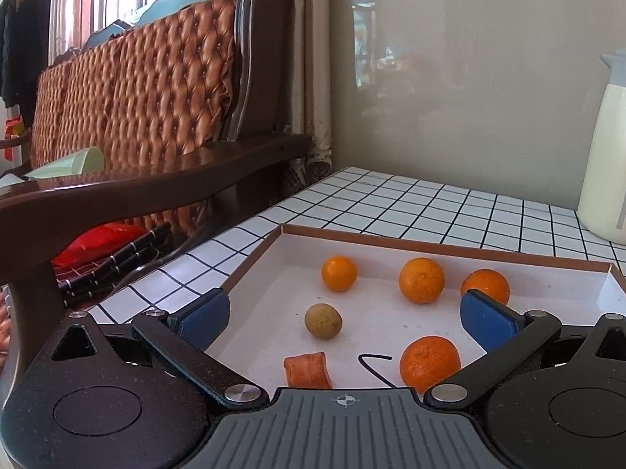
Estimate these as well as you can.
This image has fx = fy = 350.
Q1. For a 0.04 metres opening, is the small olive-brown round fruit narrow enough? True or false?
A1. True.

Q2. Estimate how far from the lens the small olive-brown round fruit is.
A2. 0.246 metres.

